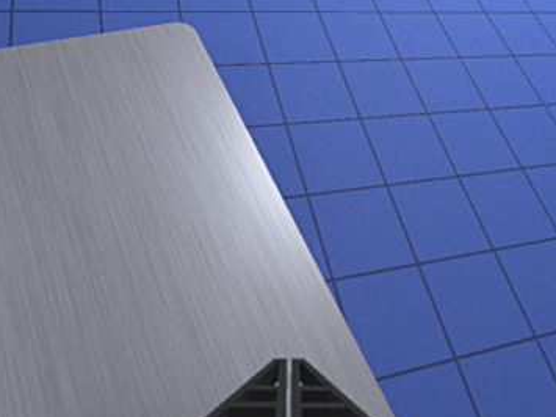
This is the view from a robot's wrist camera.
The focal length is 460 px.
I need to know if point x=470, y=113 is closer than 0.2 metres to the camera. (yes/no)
No
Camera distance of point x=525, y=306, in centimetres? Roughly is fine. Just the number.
29
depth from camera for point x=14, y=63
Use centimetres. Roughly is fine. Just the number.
31
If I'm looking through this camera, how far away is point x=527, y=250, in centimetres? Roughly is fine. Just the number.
31
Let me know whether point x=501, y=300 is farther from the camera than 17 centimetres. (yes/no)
Yes
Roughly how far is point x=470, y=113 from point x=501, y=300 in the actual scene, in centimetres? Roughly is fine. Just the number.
15
